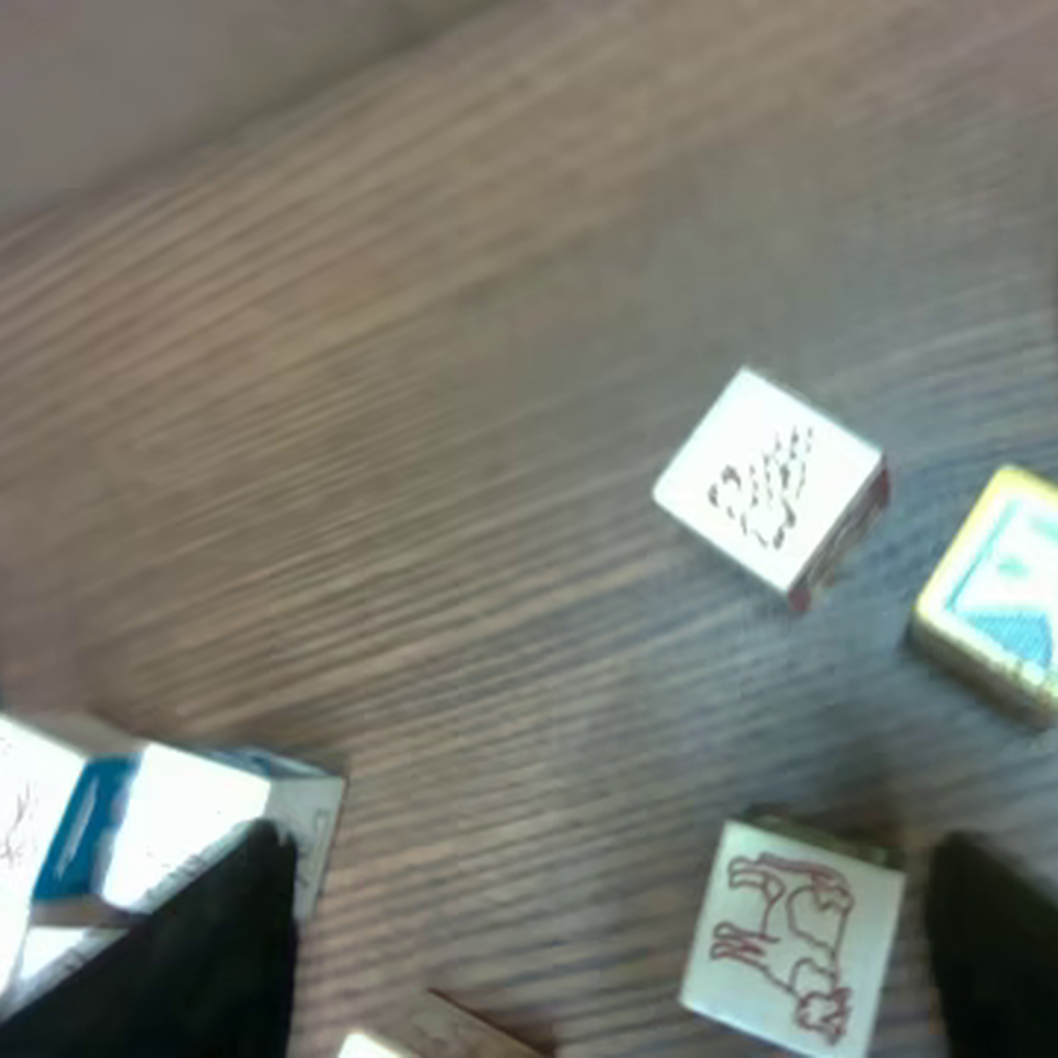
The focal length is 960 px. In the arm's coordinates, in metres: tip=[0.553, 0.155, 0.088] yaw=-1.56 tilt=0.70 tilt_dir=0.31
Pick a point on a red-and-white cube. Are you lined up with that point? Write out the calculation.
Red-and-white cube: pixel (786, 968)
Where the gripper would land if lowered straight down: (733, 826)
Gap right in the image ~ 0.009 m
Gap up in the image ~ -0.020 m
Image right, in the arm's axes = (cos(yaw), sin(yaw)) = (cos(-1.56), sin(-1.56)) = (0.011, -1.000)
Image up, in the arm's axes = (-sin(yaw), cos(yaw)) = (1.000, 0.011)
Move = gap right * image right + gap up * image up = 0.009 * (0.011, -1.000) + (-0.020) * (1.000, 0.011) = (-0.020, -0.009) m
New position = tip + move = (0.553, 0.155) + (-0.020, -0.009) = (0.533, 0.146) m
Distance to move = sqrt((-0.020)**2 + (-0.009)**2) = 0.022 m
Lined up (within 0.02 m)? 0.022 >= 0.02, so no
